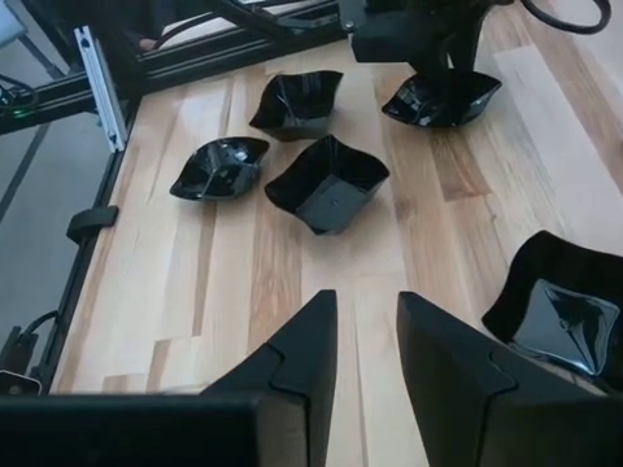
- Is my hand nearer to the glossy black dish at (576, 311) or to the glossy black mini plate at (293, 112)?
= glossy black dish
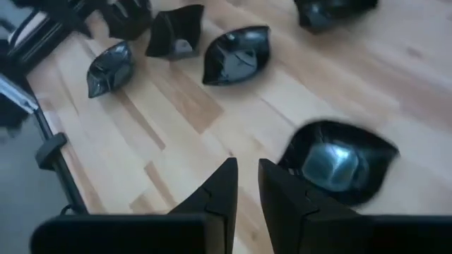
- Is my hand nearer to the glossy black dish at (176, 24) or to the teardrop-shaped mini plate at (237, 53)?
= teardrop-shaped mini plate
